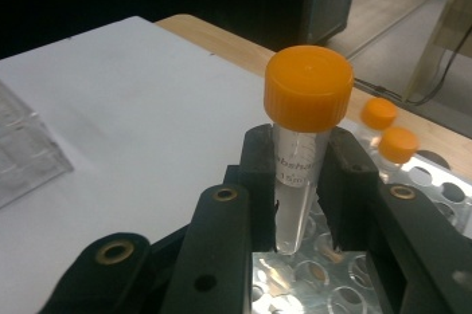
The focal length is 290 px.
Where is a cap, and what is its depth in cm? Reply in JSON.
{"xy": [379, 109], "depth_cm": 18.1}
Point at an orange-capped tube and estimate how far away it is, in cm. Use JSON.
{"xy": [308, 89], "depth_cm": 6.3}
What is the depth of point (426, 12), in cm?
256.5
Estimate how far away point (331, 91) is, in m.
0.06
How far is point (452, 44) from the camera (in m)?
1.25
